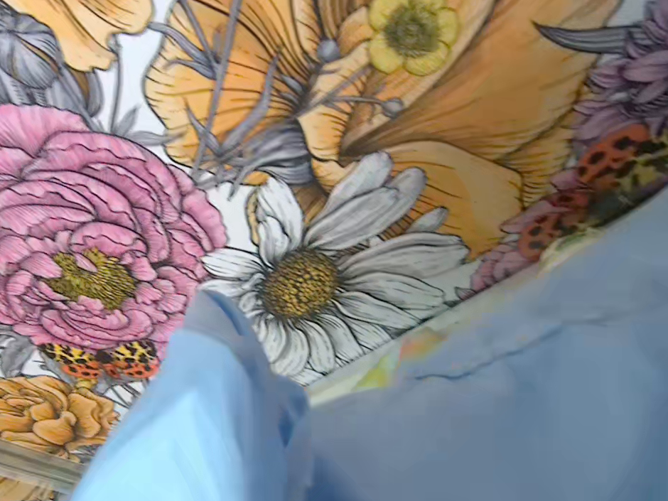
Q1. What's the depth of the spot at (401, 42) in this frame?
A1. 351 millimeters

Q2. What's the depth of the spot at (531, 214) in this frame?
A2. 469 millimeters

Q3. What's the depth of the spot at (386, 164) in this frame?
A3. 416 millimeters

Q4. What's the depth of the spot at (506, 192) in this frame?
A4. 449 millimeters

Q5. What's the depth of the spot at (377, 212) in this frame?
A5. 450 millimeters

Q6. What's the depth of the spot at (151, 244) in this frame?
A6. 454 millimeters

